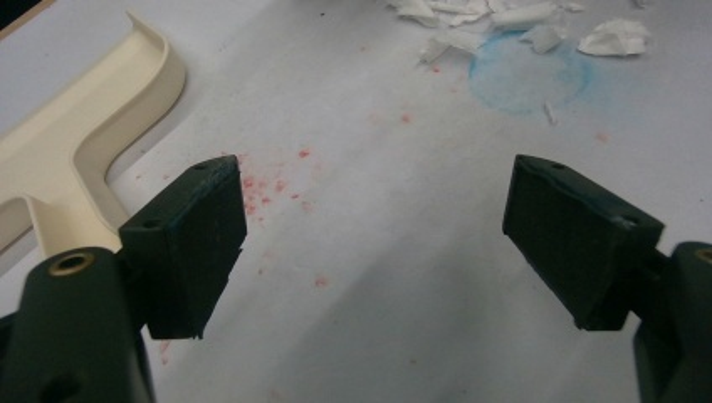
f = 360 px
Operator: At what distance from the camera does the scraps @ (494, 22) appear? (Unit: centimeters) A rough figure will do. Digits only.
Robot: 16
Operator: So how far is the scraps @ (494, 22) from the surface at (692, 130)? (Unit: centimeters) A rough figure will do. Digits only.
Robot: 9
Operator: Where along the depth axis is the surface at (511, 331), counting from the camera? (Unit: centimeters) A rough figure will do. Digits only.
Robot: 10
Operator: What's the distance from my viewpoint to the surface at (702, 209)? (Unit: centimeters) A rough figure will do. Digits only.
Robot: 11
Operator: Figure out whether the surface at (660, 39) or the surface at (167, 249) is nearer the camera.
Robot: surface at (167, 249)
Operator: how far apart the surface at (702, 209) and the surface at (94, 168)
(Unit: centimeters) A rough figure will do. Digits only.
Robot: 24
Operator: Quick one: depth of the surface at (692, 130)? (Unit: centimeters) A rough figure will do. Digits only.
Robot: 12
